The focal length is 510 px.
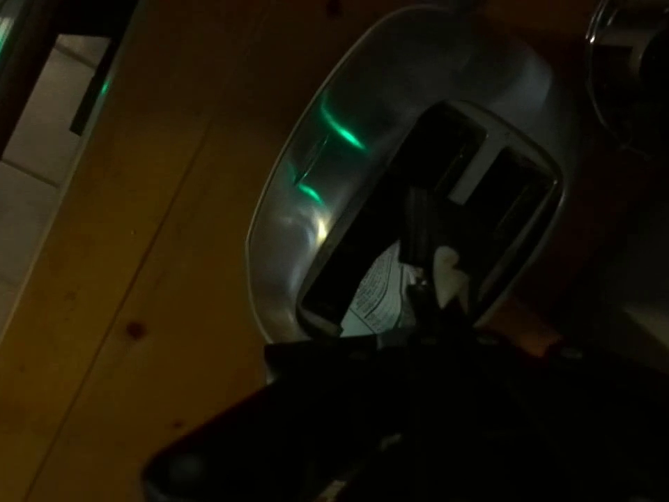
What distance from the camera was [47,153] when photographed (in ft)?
4.16

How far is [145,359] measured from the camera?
1.679 ft

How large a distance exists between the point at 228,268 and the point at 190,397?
0.510 feet

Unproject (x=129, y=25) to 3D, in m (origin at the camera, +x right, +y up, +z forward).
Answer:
(-0.157, 0.173, 0.396)

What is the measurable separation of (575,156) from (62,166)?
129.6 cm

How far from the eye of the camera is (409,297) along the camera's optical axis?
159 mm

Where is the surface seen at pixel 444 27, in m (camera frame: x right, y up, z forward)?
(0.065, 0.131, 0.299)

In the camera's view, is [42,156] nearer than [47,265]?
No

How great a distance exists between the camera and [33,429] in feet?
1.73

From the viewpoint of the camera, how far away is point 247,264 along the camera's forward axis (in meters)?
0.42

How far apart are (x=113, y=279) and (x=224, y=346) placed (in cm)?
12.4

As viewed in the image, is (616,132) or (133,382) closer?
(616,132)

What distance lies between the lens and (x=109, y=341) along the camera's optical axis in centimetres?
49.8

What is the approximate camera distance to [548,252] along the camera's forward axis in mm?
520

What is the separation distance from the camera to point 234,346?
20.42 inches

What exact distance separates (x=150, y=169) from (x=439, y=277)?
0.35 metres

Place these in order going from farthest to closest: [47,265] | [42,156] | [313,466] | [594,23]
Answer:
[42,156] > [47,265] > [594,23] > [313,466]

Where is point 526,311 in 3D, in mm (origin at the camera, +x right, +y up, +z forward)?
(172, -54, 457)

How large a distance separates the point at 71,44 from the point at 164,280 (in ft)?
3.18

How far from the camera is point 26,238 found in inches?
52.96

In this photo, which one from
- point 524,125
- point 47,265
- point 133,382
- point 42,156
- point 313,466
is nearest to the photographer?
point 313,466

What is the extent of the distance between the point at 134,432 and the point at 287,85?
0.39 m

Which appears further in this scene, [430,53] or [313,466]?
[430,53]
